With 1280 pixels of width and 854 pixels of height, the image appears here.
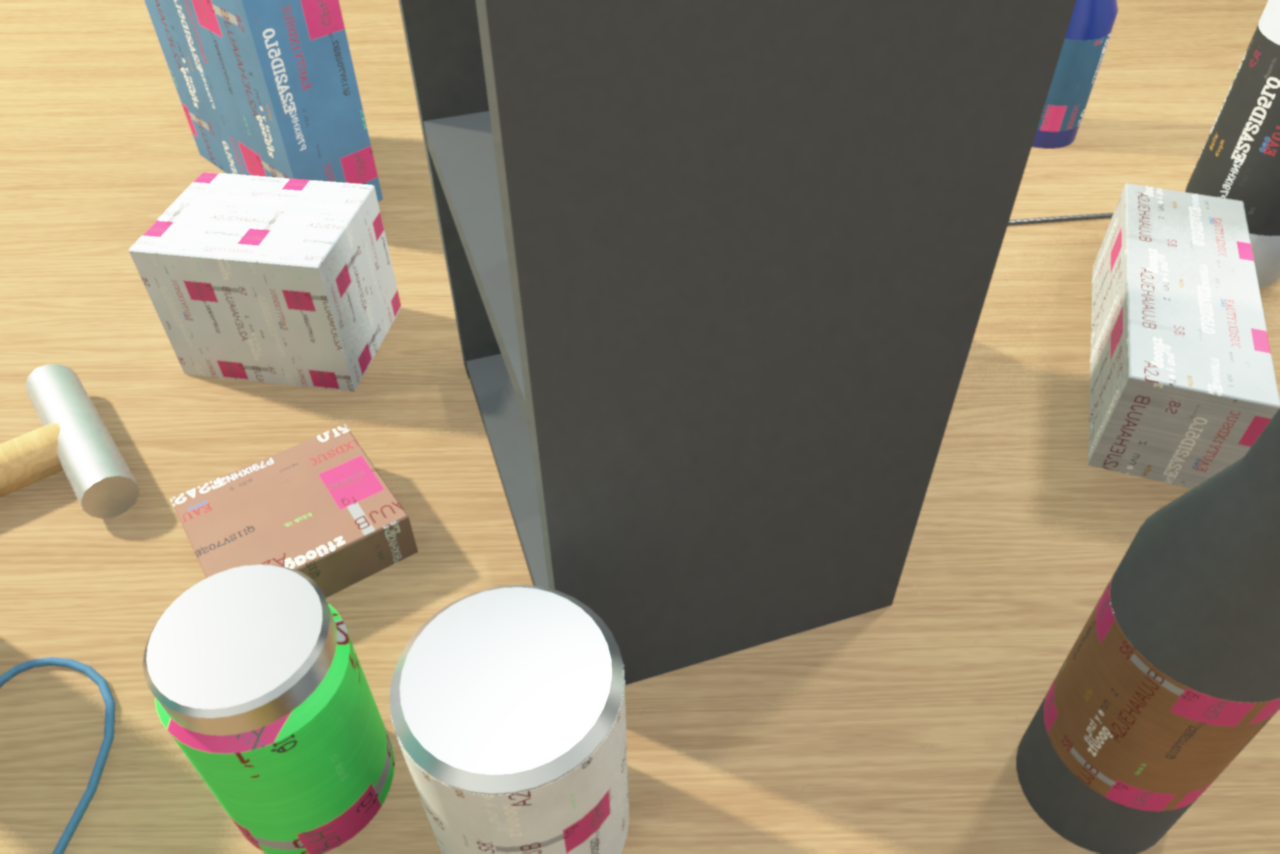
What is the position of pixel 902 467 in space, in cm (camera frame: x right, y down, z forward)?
(10.3, 1.6, 37.5)

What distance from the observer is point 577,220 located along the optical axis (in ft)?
0.823

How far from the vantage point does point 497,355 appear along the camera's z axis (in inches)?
22.06

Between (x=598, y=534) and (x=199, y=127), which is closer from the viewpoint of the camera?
(x=598, y=534)

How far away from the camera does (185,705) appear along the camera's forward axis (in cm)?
29.3

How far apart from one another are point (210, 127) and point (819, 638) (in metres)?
0.584

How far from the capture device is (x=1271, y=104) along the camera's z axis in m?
0.552

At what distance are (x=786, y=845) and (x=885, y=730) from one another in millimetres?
67

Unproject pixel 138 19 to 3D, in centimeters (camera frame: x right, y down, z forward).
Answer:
(-50.6, -41.1, 96.0)

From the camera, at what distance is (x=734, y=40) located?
23.1cm

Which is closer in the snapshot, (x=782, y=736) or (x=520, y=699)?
(x=520, y=699)

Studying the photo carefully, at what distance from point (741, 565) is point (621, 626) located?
5.5 cm

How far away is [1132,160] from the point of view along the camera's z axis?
29.29 inches

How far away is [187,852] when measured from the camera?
0.369 m

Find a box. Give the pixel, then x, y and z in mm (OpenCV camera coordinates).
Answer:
(301,515), at (-161, 42, 454)

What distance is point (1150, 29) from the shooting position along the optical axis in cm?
92.4

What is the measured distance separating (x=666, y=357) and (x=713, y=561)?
0.113 metres

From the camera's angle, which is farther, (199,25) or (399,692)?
(199,25)
